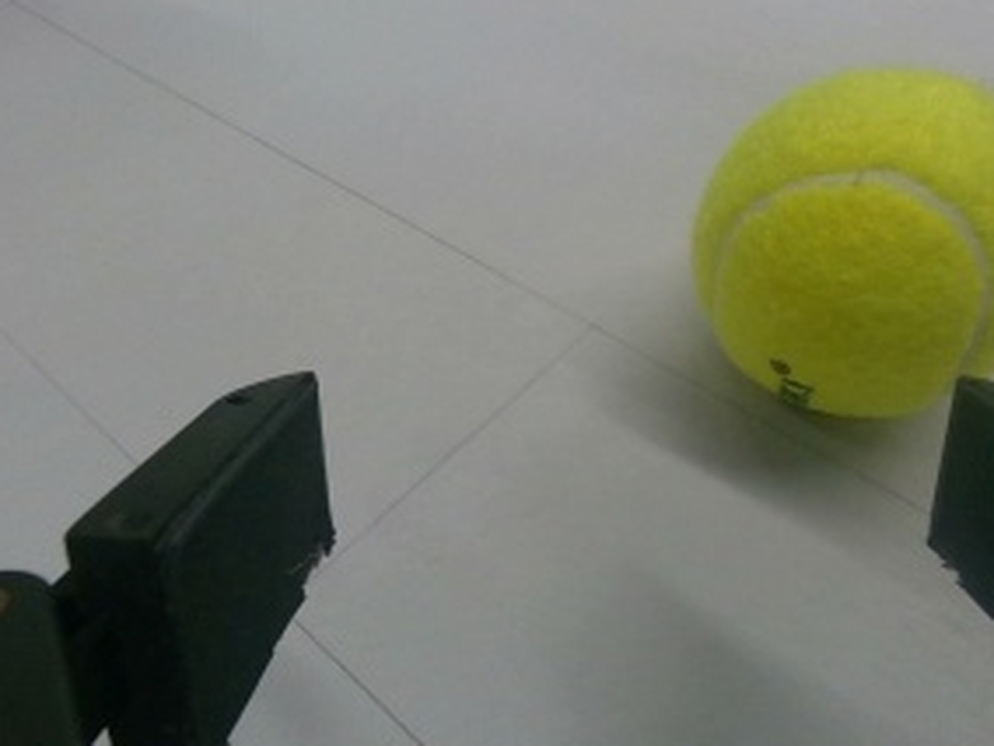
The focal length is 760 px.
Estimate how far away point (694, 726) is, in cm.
12.4
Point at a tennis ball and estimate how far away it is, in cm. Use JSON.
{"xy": [883, 218], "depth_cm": 12.1}
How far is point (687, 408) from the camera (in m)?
0.17
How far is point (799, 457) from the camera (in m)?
0.16
